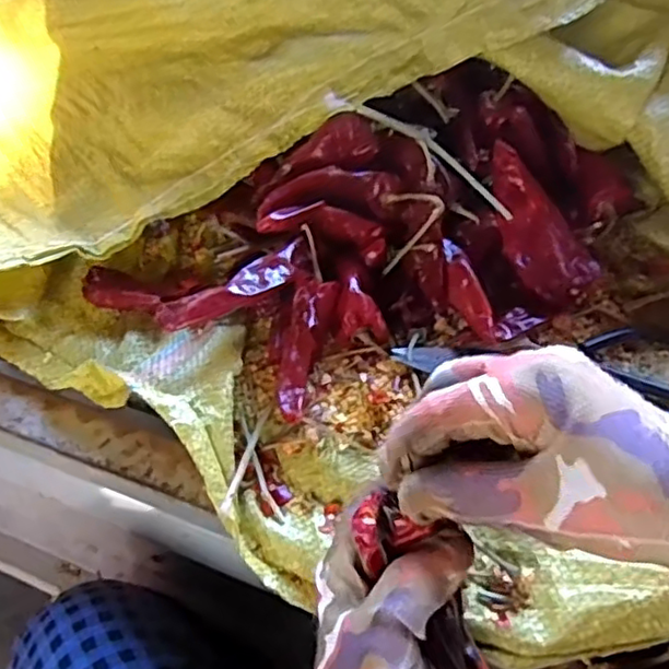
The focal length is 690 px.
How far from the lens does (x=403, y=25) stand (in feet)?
1.34

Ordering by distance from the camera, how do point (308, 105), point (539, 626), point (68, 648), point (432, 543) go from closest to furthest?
point (432, 543), point (539, 626), point (68, 648), point (308, 105)

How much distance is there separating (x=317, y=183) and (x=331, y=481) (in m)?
0.18

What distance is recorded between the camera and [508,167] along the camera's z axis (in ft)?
1.43

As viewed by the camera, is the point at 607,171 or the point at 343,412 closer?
the point at 343,412

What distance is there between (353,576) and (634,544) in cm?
10.9

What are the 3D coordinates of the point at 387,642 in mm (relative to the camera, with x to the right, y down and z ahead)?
(19, 113, 255)

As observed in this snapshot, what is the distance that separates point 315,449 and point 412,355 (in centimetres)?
7.9

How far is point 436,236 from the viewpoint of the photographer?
40.6 cm

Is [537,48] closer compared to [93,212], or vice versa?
[537,48]

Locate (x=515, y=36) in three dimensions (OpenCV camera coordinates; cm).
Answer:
(10.3, -17.0, 40.4)

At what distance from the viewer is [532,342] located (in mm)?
419

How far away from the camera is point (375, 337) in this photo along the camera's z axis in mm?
419

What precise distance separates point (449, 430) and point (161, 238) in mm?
312

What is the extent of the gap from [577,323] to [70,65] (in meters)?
0.39

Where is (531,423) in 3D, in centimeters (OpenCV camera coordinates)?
(6.8, 3.1, 24.4)

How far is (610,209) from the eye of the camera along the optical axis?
445 mm

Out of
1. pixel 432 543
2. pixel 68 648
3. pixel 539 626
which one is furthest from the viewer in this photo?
pixel 68 648

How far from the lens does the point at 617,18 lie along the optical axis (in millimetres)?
443

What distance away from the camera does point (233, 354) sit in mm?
401

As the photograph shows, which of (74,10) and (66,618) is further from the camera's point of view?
(74,10)

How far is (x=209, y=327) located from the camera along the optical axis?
43.6cm

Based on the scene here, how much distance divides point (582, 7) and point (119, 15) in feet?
0.92
